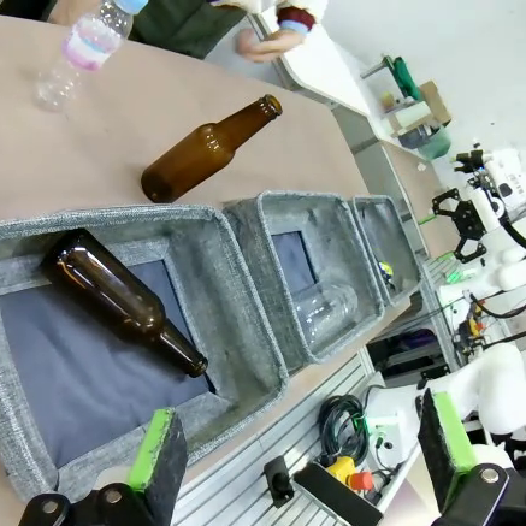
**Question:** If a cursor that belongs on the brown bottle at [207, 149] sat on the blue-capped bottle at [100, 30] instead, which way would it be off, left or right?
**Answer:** Left.

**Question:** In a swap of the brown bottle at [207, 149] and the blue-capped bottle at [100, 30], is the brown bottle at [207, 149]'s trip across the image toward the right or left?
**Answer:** Left.

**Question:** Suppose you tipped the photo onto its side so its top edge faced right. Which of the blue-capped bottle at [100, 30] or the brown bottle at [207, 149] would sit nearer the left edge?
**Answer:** The brown bottle.

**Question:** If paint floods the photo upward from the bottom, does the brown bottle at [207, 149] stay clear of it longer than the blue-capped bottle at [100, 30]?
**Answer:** No.

